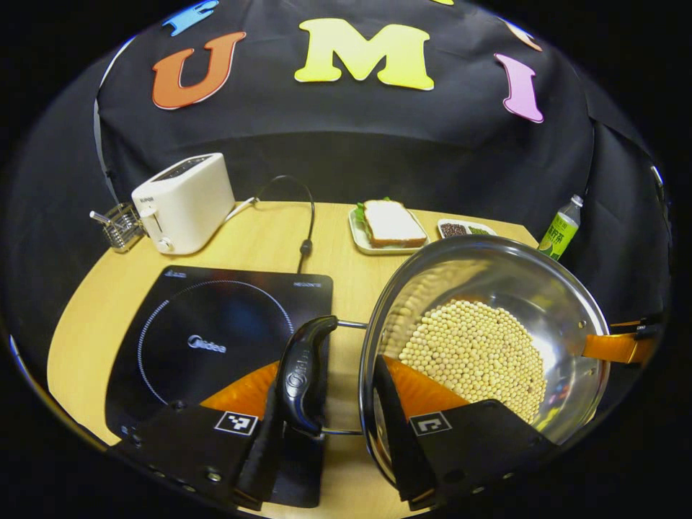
- Is point (210, 116) more in the foreground than point (416, 364)?
= No
- Is point (148, 304) farther from the camera than point (158, 251), or is it the other way around?
= point (158, 251)
- Roughly how much farther back than point (215, 187) is point (450, 221) in inches? Just the number.
= 2.8
- How far away does point (236, 166) sit from the point where this was shot in inches? Just the number.
= 19.7
